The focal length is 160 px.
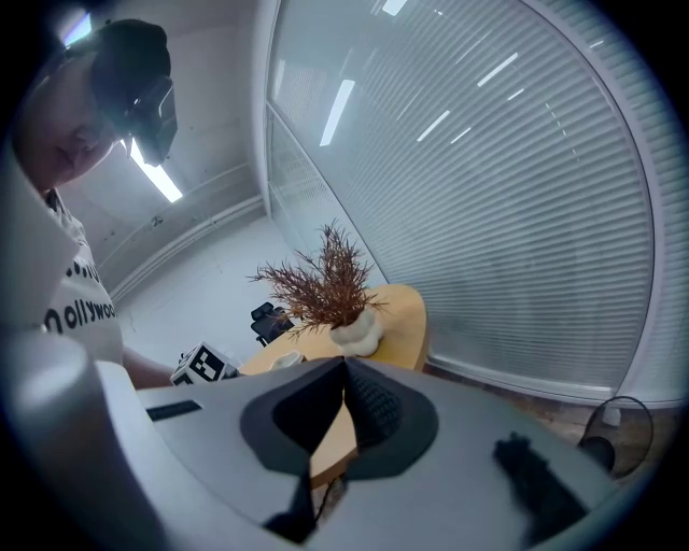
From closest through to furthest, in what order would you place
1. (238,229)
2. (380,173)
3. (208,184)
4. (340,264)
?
(340,264), (380,173), (208,184), (238,229)

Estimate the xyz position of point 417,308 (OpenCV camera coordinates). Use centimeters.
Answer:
(17.7, 8.3, 37.9)

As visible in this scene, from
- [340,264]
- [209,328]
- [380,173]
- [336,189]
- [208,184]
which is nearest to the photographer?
[340,264]

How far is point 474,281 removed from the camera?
494 mm

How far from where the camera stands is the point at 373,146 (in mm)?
524

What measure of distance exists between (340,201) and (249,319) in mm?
2467

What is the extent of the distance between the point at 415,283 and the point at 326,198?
740 millimetres

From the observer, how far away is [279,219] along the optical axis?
90.98 inches

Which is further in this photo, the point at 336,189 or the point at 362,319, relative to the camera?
the point at 336,189

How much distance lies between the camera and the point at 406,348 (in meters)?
0.270

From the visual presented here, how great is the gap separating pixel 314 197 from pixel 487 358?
4.647 feet

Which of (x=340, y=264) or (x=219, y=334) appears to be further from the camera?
(x=219, y=334)

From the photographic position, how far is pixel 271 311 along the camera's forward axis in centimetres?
207.3

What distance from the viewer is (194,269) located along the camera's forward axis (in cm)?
219.7

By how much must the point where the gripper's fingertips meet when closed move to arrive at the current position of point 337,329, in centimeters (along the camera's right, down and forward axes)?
(-0.9, 5.8, 21.2)

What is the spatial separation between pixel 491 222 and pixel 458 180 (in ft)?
0.498

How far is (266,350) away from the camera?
32.03 inches

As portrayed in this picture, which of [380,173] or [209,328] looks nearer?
[380,173]

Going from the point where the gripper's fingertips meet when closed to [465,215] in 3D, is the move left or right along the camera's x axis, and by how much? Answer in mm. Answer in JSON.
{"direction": "right", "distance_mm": 370}

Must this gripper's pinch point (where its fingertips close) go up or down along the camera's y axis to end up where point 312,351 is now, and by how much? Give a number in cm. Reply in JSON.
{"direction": "down", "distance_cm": 19.1}

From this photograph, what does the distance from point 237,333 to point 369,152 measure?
2.941 meters

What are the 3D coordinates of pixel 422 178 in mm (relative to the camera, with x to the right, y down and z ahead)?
(251, -316, 456)

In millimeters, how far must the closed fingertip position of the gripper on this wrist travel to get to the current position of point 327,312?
191

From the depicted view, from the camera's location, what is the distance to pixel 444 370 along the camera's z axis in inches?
34.47

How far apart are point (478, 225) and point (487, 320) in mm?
382

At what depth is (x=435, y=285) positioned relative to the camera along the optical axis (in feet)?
2.170

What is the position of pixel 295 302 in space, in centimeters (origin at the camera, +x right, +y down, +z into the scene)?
(-9.5, 5.3, 30.0)
